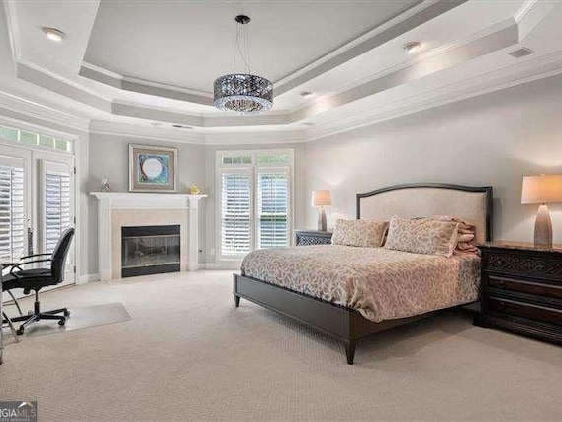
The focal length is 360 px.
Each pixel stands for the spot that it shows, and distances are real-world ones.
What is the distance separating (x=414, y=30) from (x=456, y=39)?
513 mm

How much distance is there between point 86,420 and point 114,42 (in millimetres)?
3825

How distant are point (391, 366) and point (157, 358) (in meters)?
1.95

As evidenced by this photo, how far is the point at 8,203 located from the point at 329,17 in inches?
183

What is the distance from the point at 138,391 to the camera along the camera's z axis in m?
2.55

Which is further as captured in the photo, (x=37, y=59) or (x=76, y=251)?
(x=76, y=251)

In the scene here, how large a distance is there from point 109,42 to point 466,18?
3769 millimetres

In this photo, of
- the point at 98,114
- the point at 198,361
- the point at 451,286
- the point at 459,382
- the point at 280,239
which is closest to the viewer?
the point at 459,382

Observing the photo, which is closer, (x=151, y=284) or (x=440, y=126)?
(x=440, y=126)

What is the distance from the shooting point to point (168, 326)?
394 centimetres

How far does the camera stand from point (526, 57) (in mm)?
3639

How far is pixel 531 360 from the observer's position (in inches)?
115

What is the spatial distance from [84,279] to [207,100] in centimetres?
367

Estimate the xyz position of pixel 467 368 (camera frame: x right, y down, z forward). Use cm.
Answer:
(147, 123, 280)

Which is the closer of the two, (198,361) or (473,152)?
(198,361)

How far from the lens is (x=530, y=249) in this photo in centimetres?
329

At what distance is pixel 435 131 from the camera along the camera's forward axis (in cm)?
483

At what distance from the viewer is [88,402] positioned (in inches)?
95.0

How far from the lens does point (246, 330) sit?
149 inches

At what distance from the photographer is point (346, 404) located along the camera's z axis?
2326mm

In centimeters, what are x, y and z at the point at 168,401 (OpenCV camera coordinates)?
(-74, 126, 241)

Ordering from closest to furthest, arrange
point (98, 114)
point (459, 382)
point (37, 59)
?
point (459, 382), point (37, 59), point (98, 114)

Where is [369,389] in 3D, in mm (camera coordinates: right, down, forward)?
(619, 1247, 2506)
